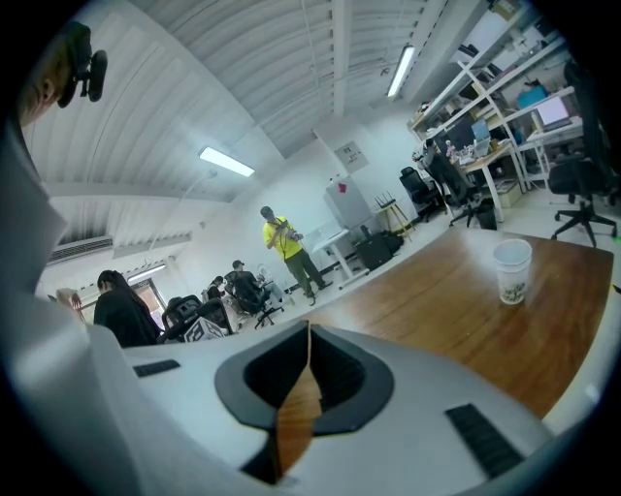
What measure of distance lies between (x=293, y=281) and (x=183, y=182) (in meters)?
3.021

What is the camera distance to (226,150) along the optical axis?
1986 mm

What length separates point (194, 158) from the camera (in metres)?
1.696

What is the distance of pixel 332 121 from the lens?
101.04 inches

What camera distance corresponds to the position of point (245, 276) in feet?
8.423

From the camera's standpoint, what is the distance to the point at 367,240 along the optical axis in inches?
82.86

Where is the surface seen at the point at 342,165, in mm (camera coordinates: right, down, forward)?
(676, -1633, 2693)

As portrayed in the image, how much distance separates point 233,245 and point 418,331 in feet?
12.931

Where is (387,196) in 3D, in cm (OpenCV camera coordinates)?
(160.0, -101.3, 267.0)

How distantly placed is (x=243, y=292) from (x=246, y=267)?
44.52 inches

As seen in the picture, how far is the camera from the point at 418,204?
2.595 meters

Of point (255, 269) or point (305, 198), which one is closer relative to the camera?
point (305, 198)

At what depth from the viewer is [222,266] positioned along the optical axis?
367.7cm

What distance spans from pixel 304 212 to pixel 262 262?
5.107 feet

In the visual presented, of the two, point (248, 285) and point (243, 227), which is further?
point (243, 227)

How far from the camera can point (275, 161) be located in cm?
305.5

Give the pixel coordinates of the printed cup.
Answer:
(511, 271)

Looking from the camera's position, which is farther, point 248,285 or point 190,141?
point 248,285
